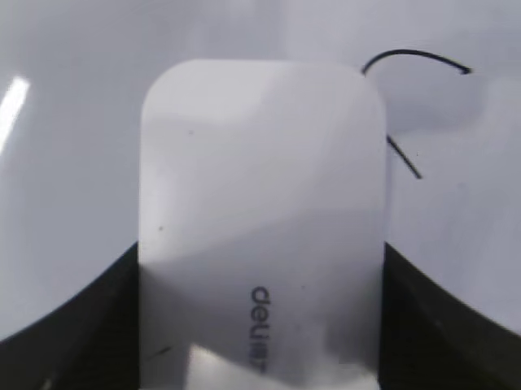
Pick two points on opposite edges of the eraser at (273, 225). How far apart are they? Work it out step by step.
Real span ≈ 5.9 cm
Endpoints: (139, 225), (383, 225)
Apparent span = 383 - 139 = 244 px
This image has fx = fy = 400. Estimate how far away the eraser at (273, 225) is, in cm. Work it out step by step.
Depth = focal length · real span / apparent span = 400 · 5.9 / 244 = 9.7 cm
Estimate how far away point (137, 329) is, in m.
0.099
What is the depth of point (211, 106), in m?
0.096
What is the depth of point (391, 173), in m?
0.196
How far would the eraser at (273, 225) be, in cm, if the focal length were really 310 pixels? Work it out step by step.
Depth = focal length · real span / apparent span = 310 · 5.9 / 244 = 7.5 cm
